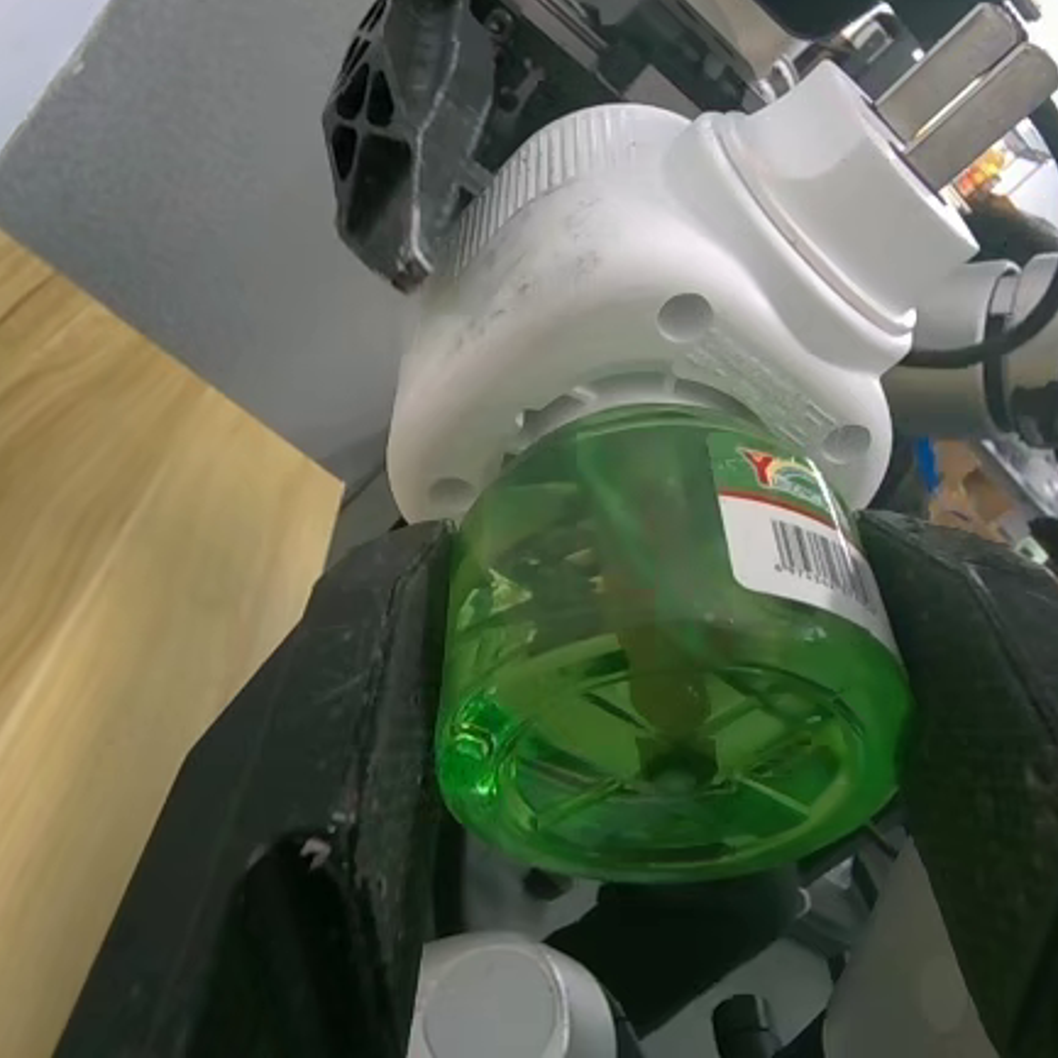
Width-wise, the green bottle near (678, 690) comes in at 0.037 metres.
